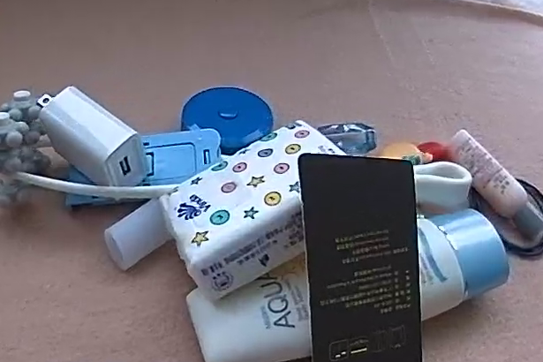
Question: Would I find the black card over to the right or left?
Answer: right

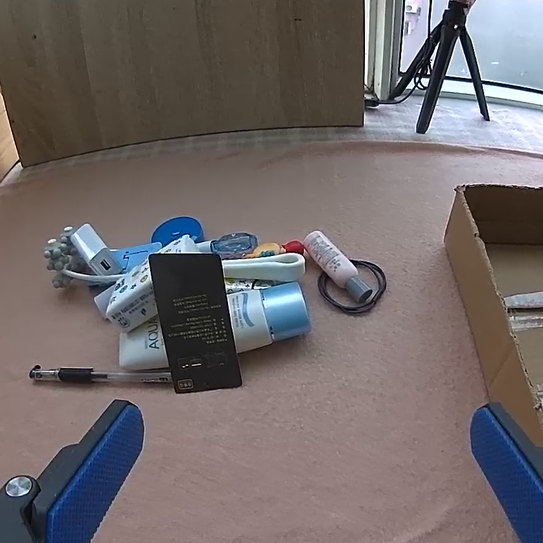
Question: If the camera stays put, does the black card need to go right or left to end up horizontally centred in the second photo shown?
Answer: right

